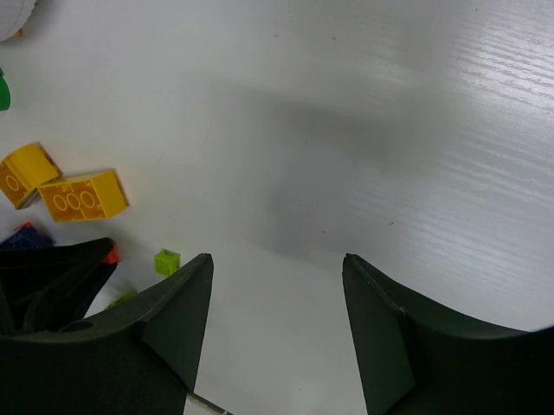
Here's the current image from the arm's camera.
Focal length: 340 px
Q: For the spot at (411, 141) and the spot at (411, 269), which is farther from the camera? Answer in a sentence.
A: It would be the spot at (411, 269).
Q: Camera-to-spot at (40, 175) range? Answer in a sentence.
A: I'd estimate 10.5 inches.
Q: how far away is the spot at (485, 246) from the camera in this shot
Tell me briefly.
A: 7.1 inches or so.
Q: Let me know the depth of the spot at (218, 45). Tell me briefly.
A: Somewhere near 7.4 inches.
Q: Need depth of the spot at (306, 171) from the camera. Tell me briefly.
A: Maybe 7.9 inches.
Q: Less than 4.8 inches between the lens and the spot at (316, 168)? True or false?
A: false
Q: In three-dimensional space, how far apart are the spot at (411, 269) and the spot at (306, 171)? Tell me briefly.
A: Close to 3.3 inches.
Q: Roughly how far is the spot at (218, 45) from the spot at (316, 168) in the actual scene? Tell me briefly.
A: Roughly 3.4 inches in a straight line.
